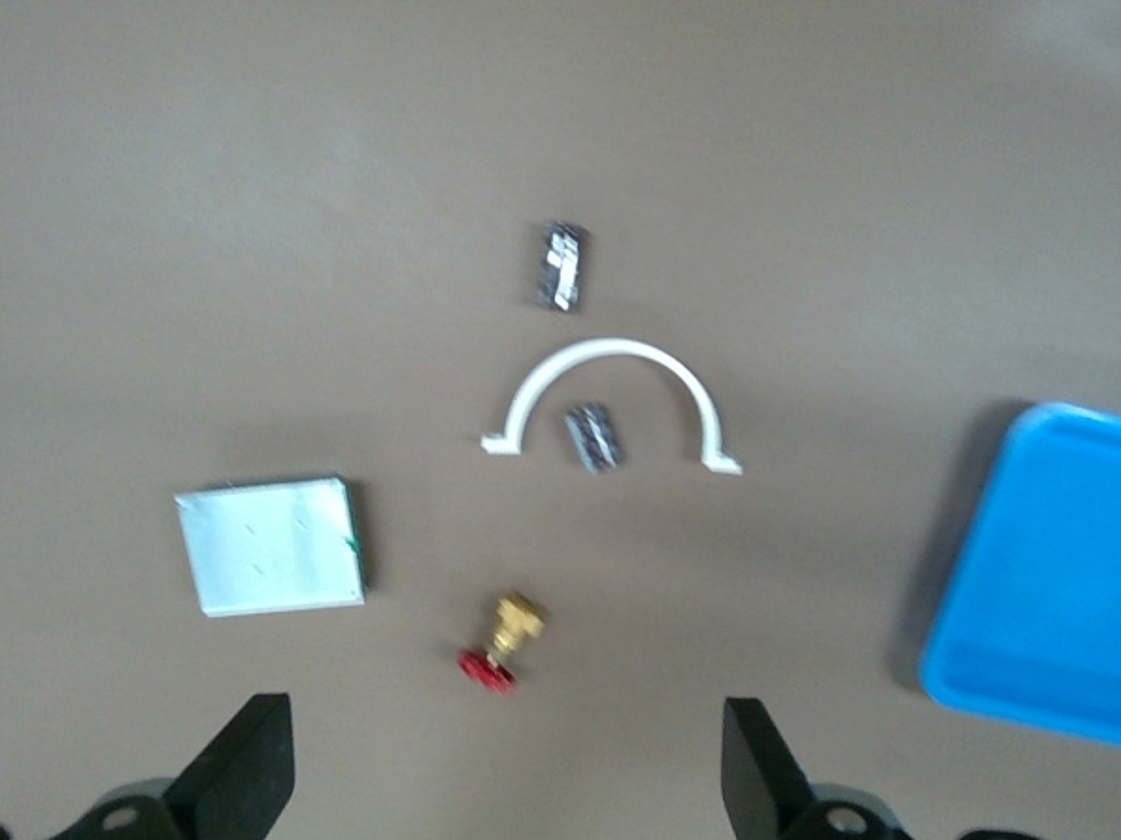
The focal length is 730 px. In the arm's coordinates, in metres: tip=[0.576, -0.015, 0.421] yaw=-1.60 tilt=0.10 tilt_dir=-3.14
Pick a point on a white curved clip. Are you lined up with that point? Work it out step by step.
White curved clip: pixel (502, 444)
Where the gripper would land: (539, 440)
Error right in the picture ≈ -0.028 m
Error up in the picture ≈ 0.001 m
Picture right, in the arm's axes = (cos(yaw), sin(yaw)) = (cos(-1.60), sin(-1.60)) = (-0.029, -1.000)
Picture up, in the arm's axes = (-sin(yaw), cos(yaw)) = (1.000, -0.029)
Move = error right × picture right + error up × picture up = -0.028 × (-0.029, -1.000) + 0.001 × (1.000, -0.029) = (0.002, 0.028) m
New position = tip + move = (0.576, -0.015) + (0.002, 0.028) = (0.578, 0.013) m
Distance to move = √(0.002² + 0.028²) = 0.028 m
Lined up (within 0.02 m)? 0.028 ≥ 0.02, so no
